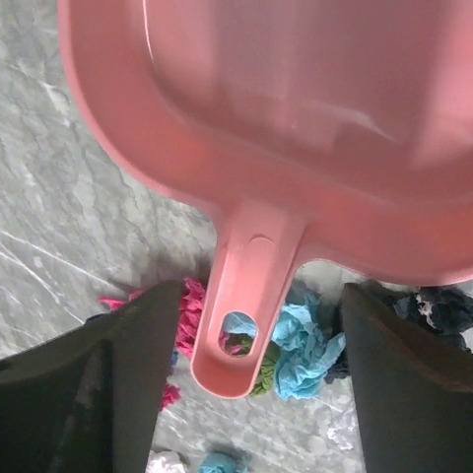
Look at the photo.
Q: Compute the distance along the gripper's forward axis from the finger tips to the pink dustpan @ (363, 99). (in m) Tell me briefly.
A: The pink dustpan @ (363, 99): 0.03 m.
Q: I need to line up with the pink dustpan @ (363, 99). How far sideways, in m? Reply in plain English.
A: 0.03 m to the right to line up with the pink dustpan @ (363, 99).
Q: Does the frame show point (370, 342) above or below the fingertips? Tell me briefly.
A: Point (370, 342) appears below the fingertips in the frame.
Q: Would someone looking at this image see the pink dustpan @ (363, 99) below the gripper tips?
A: No.
